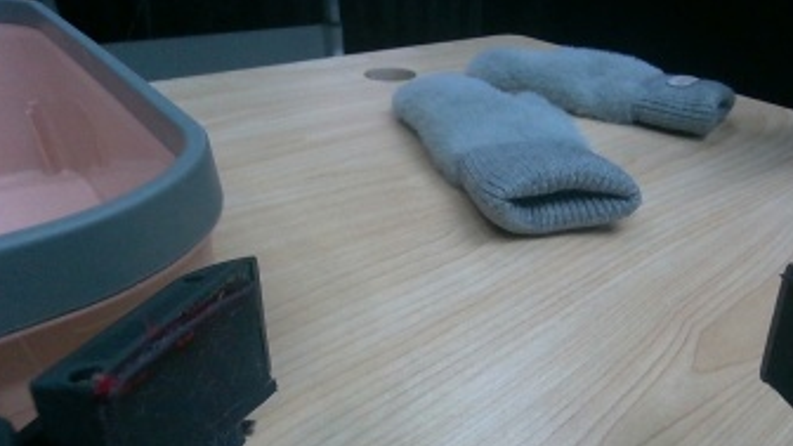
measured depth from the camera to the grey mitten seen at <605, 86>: 0.41 metres
